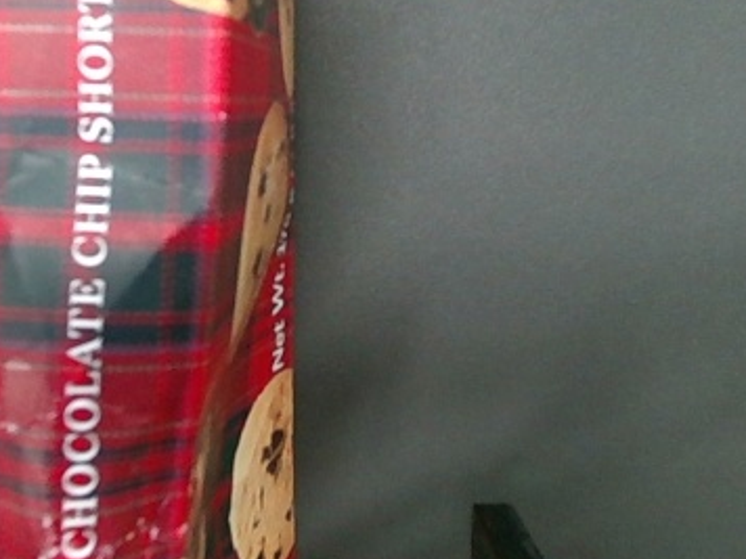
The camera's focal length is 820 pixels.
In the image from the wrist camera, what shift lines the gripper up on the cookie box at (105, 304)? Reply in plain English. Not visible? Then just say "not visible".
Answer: 0.4 inches left and 2.2 inches up, roughly.
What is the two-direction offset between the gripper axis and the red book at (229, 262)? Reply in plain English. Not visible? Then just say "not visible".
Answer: not visible
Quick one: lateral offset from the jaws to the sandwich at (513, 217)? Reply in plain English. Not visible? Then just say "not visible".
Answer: not visible
